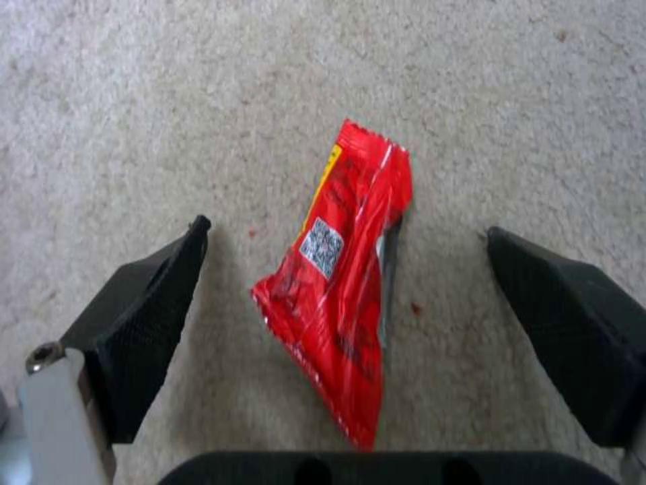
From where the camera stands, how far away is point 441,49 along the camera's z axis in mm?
138

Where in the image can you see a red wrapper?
(343, 290)

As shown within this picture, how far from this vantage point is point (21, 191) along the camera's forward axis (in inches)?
5.18

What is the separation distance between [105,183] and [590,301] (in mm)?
163

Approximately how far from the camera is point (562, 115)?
0.129 m

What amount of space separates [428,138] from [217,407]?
4.23 inches

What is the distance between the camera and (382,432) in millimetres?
106

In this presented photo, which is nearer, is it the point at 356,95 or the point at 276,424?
the point at 276,424

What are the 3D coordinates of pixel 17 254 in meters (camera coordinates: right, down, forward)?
(-0.118, 0.002, 0.125)

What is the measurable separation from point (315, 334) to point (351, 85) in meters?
0.080

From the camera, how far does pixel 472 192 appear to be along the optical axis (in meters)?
0.123

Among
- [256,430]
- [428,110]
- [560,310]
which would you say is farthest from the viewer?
[428,110]

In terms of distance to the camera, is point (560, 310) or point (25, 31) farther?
point (25, 31)

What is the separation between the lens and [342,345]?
3.92 inches

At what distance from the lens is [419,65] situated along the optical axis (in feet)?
0.448

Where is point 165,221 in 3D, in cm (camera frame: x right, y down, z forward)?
(-6.1, -0.7, 12.6)

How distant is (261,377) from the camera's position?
0.111 metres
